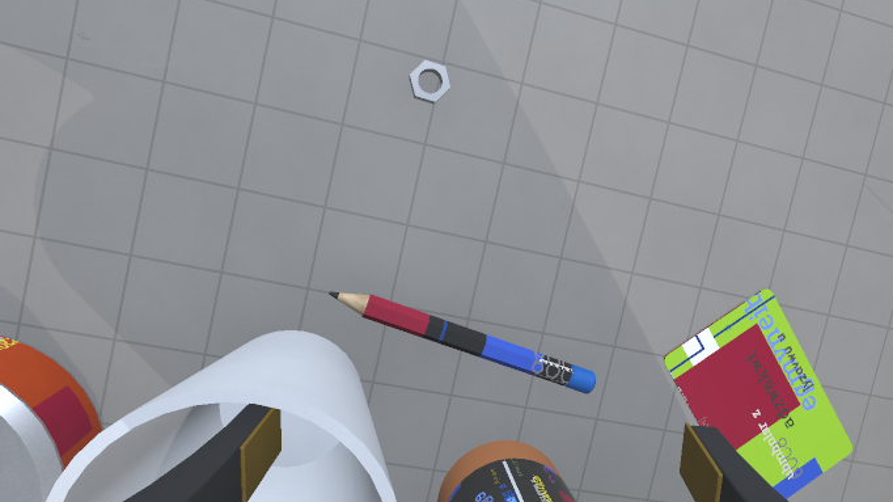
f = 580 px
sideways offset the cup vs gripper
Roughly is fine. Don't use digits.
Six centimetres left
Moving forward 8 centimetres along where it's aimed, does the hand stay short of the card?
Yes
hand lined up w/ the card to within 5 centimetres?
No
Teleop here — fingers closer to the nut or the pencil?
The pencil
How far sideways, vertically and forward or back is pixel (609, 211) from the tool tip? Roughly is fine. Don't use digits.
Five centimetres right; four centimetres up; ten centimetres forward
